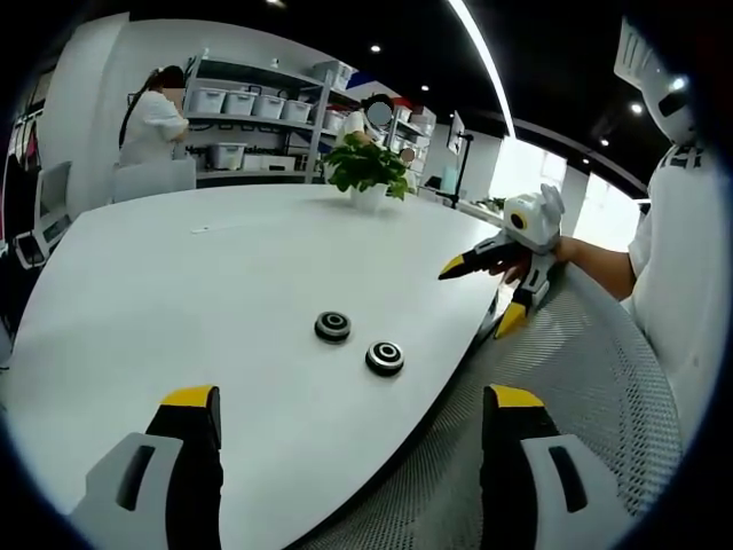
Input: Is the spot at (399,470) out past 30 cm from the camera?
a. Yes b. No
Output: b. No
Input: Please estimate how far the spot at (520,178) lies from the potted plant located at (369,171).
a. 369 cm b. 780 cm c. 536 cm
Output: c. 536 cm
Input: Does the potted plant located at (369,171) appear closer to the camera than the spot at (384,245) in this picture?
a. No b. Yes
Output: a. No
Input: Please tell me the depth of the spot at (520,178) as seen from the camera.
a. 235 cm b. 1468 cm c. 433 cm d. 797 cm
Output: c. 433 cm
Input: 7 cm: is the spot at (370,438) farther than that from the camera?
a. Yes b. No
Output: a. Yes
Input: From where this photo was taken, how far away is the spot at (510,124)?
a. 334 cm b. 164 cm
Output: a. 334 cm
